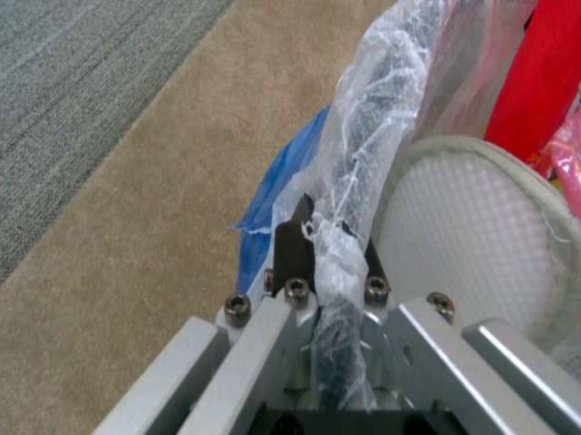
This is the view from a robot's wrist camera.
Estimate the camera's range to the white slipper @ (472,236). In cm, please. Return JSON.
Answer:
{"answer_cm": 13.0}
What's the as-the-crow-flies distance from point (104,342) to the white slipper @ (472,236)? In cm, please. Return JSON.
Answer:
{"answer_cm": 36.6}
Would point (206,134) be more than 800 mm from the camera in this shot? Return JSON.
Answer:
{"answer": false}
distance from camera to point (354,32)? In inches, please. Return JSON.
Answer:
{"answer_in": 27.5}
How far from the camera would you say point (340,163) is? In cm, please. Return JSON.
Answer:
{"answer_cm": 11.0}
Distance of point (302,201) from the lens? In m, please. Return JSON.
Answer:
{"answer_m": 0.128}
